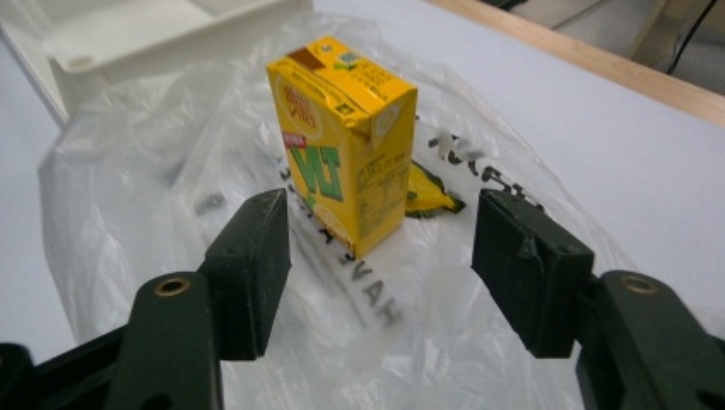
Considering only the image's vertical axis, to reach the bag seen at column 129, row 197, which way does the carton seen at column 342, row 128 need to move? down
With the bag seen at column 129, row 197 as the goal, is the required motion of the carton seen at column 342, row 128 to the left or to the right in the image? left
